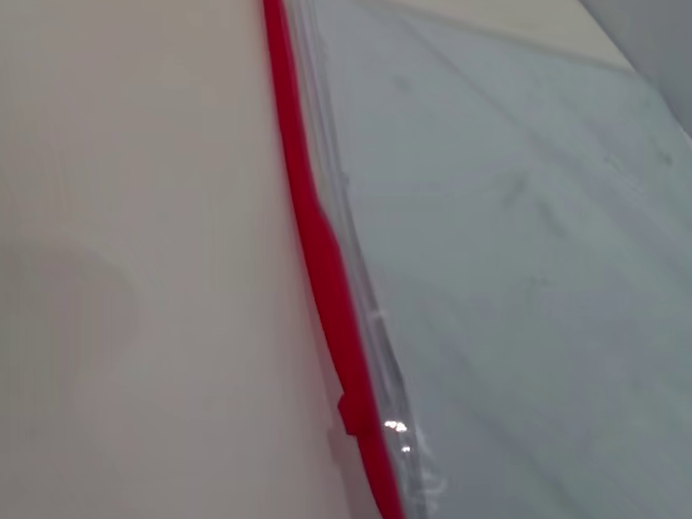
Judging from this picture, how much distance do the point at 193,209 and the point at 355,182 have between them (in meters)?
0.06

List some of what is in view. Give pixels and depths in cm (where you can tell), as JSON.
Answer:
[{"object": "red document bag", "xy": [527, 298], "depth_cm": 28.3}, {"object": "zipper", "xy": [317, 242]}]

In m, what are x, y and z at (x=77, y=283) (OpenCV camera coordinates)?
(-0.074, 0.007, 0.212)

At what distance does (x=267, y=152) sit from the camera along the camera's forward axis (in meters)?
0.27

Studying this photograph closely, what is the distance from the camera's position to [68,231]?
21.9 centimetres

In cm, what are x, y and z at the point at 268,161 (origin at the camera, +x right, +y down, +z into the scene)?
(-2.7, -3.4, 26.6)

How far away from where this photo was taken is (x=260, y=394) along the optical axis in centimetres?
21.4

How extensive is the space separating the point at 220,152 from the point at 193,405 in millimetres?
93

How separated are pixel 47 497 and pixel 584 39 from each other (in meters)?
0.35

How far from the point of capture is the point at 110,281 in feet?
0.71

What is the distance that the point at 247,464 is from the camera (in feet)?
0.66

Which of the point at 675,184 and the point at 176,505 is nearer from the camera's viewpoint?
the point at 176,505

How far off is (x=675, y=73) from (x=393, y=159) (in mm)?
209

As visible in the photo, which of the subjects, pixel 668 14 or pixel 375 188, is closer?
pixel 375 188

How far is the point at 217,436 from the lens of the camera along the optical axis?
0.20 metres

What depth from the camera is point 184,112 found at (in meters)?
0.26

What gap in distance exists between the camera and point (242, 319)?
22.5 cm
